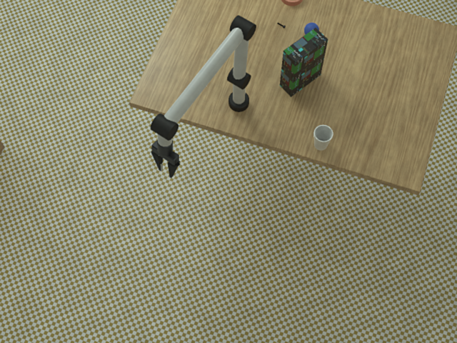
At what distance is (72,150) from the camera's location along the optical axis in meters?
3.463

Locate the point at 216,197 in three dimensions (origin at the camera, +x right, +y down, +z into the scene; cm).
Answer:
(-5.7, 12.6, 335.0)

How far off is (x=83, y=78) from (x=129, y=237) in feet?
3.059

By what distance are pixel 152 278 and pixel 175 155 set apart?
123.1 centimetres

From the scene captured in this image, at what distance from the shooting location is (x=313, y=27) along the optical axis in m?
2.563

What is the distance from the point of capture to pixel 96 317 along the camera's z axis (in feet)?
10.221

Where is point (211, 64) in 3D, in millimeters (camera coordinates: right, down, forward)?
(-50, -316, 2046)

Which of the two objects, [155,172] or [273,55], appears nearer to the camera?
[273,55]

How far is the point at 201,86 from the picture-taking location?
203.2cm

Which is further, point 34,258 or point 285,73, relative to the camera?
point 34,258

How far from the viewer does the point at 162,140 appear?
202.8 cm

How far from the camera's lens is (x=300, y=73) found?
2.399 meters

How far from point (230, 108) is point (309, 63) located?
321 mm

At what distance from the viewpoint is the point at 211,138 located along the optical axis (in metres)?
3.482

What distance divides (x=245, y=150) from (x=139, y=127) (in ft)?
1.824

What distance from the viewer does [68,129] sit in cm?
351.2

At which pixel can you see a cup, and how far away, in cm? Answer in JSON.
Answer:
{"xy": [322, 136], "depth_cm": 241.6}

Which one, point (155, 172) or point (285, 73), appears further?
point (155, 172)
